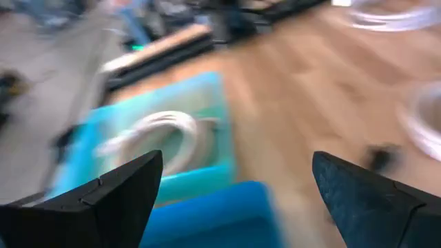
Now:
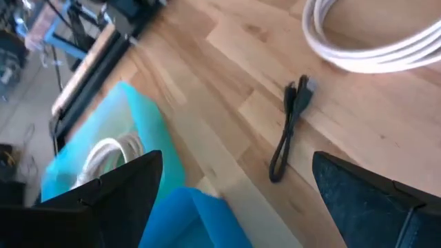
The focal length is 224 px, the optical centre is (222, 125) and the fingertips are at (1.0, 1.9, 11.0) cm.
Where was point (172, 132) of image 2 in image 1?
[236, 135]
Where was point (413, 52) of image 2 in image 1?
out of view
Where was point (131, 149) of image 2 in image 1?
[193, 130]
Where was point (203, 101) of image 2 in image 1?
[277, 125]
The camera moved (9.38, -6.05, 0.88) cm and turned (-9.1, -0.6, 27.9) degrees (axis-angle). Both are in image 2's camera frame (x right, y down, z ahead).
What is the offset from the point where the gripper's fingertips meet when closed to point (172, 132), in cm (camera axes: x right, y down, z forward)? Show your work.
In image 1: (236, 135)
Lens distortion: small
Corrected for the turn = (236, 135) rotated by (9.1, 0.6, -27.9) degrees = (233, 92)
Disparity in x = 233 - 172 = 61 px
Pixels from centre = 233 - 222 = 11 px
Depth = (focal length * move right - pixels from centre * move ahead) / disparity = (224 * 9.38 - 11 * 0.88) / 61 = (2101.12 - 9.68) / 61 = 2091.44 / 61 = 34.3 cm
Right of the camera = (x - centre x) * depth / focal length = (172 - 222) * 34.3 / 224 = -7.7 cm
Down from the camera = (y - centre y) * depth / focal length = (132 - 125) * 34.3 / 224 = 1.1 cm
From the fingertips = (right, down, depth) - fingertips = (-7.7, 1.1, 34.3) - (1.0, 1.9, 11.0) = (-8.7, -0.8, 23.3) cm
Between the fingers? no
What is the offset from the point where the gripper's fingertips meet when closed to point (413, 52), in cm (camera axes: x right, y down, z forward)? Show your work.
In image 1: out of view, so can't triangulate
Estimated depth ≈ 18.7 cm
Right of the camera ≈ 16.2 cm
Down from the camera ≈ -6.3 cm
From the fingertips = (right, down, depth) - fingertips = (16.2, -6.3, 18.7) - (1.0, 1.9, 11.0) = (15.2, -8.2, 7.7) cm
Between the fingers? no
